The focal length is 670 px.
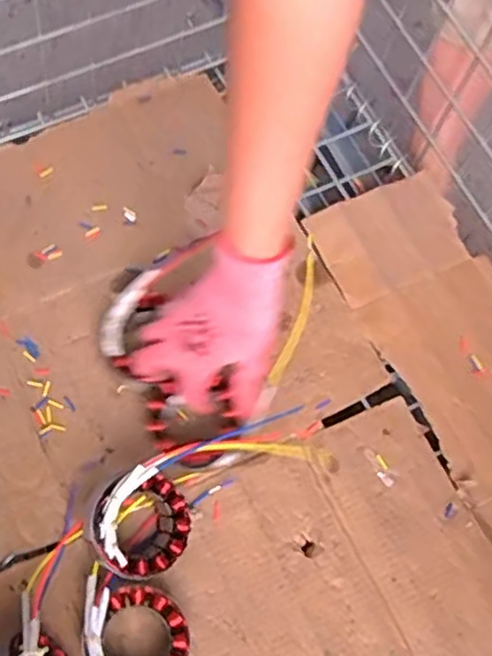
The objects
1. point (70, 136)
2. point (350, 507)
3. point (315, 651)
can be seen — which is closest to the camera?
point (315, 651)

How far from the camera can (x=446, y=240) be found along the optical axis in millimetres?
741

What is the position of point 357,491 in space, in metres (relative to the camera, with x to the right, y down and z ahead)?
(0.100, 0.150, 0.612)

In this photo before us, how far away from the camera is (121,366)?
1.929ft

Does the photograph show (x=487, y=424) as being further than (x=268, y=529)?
Yes

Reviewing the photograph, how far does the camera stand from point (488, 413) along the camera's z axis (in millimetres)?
666

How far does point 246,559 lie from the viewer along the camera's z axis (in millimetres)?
567

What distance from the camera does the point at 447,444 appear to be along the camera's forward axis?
64.8 centimetres

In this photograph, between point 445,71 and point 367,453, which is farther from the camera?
point 445,71

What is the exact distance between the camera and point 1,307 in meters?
0.637

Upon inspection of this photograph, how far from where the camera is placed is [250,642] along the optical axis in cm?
53.5

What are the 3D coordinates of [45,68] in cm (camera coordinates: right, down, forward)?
(-19.3, -23.8, 67.8)

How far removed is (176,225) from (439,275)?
0.873 ft

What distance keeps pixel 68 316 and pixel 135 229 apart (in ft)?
0.370

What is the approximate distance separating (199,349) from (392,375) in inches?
9.17

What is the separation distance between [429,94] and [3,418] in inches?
21.11

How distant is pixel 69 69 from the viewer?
69.2 centimetres

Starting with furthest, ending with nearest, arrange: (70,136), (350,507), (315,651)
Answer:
1. (70,136)
2. (350,507)
3. (315,651)

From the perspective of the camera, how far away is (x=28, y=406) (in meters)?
0.600

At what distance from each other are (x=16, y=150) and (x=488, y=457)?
0.554 metres

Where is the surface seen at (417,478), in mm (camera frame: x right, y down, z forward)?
(155, 140, 627)

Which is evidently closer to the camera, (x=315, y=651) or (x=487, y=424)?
(x=315, y=651)

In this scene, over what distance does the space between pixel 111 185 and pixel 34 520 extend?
1.144 ft
